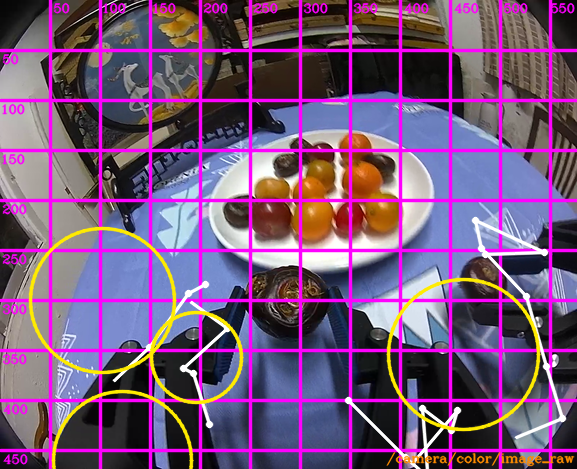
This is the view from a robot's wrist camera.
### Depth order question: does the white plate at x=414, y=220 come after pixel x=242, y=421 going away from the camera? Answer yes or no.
Yes.

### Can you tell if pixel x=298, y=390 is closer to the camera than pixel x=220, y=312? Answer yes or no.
No.

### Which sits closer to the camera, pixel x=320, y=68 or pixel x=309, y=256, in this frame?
Pixel x=309, y=256.

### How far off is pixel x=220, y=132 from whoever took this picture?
437 millimeters.

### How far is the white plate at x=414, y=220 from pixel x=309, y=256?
101 millimeters.

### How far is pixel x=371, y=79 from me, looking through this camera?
1879 millimeters.

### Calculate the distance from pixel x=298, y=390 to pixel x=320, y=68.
1269 millimeters.

